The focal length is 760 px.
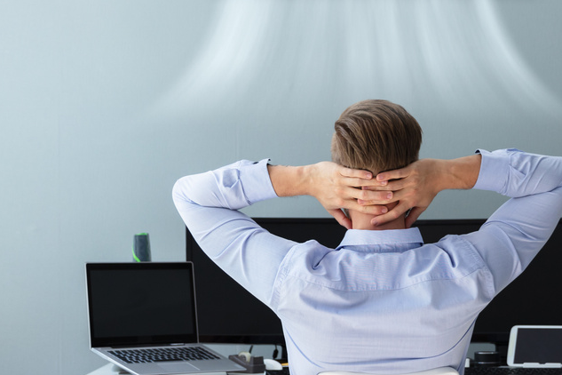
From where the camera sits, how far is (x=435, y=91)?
2.32m

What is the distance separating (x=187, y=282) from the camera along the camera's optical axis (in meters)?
2.10

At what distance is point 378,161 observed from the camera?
1.25 meters

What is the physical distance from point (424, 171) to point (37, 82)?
1523 mm

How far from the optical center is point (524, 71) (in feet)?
7.50

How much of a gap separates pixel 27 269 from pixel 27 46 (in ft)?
2.23

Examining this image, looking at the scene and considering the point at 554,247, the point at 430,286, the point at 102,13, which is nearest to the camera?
the point at 430,286

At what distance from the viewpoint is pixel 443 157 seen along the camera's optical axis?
2.37m

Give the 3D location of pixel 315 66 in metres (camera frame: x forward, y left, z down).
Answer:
(2.35, -0.11, -0.37)

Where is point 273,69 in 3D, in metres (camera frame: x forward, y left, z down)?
(2.37, 0.02, -0.36)

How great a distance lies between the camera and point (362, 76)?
234 centimetres

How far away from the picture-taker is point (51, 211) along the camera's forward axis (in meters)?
2.42

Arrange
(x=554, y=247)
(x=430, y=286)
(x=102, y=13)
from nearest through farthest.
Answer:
(x=430, y=286) < (x=554, y=247) < (x=102, y=13)

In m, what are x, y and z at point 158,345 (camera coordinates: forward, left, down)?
(2.05, 0.32, 0.42)

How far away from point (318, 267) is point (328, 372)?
0.17 metres

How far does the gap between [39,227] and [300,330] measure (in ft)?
4.57

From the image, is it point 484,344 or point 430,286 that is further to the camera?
point 484,344

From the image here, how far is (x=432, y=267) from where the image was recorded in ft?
4.05

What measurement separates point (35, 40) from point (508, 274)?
1720 millimetres

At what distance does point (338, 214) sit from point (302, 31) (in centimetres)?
112

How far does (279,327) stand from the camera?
83.4 inches

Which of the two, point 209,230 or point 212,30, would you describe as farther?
point 212,30
